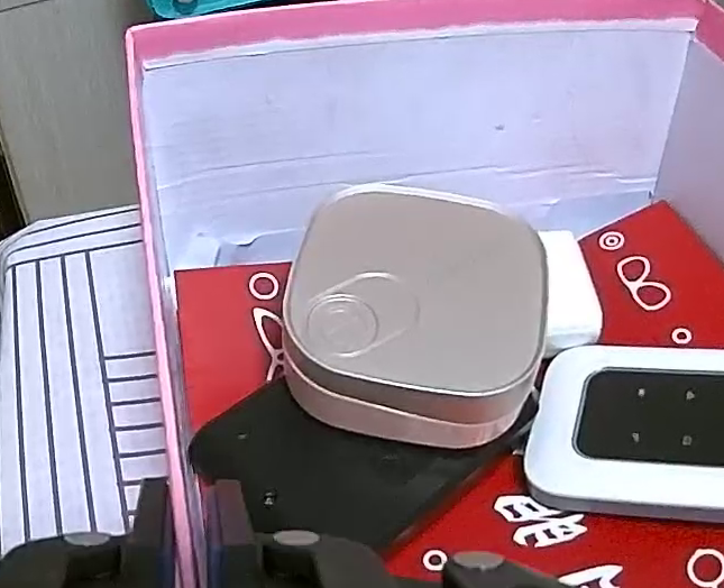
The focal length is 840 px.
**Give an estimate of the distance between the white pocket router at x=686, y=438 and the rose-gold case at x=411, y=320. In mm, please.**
89

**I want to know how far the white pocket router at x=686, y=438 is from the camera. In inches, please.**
9.1

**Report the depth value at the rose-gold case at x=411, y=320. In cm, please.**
22.9

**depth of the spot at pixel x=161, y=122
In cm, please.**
25.6

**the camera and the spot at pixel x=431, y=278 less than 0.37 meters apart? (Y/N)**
Y

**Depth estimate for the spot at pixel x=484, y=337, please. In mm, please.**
227

